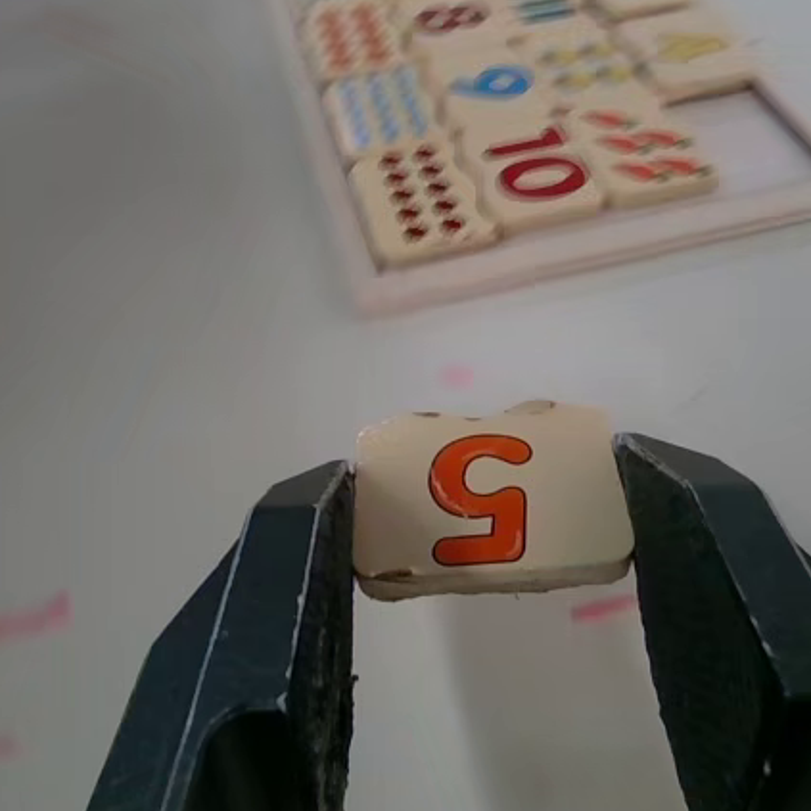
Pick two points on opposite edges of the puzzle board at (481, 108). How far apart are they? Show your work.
True span ≈ 12.5 cm
Endpoints: (309, 147), (748, 48)
Span in the image = √((748 - 309)² + (147 - 48)²) = 450 px
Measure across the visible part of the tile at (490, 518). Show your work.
True span ≈ 2.4 cm
Endpoints: (484, 418), (495, 590)
Span in the image = √((495 - 484)² + (590 - 418)²) = 172 px
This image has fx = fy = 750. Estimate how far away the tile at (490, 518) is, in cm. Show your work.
Distance = focal length · true span / span in the image = 750 · 2.4 / 172 = 10.5 cm
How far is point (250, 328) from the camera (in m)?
0.164
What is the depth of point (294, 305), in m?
0.166
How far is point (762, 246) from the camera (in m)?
0.166
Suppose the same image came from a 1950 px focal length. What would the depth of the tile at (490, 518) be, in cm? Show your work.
Distance = focal length · true span / span in the image = 1950 · 2.4 / 172 = 27.2 cm
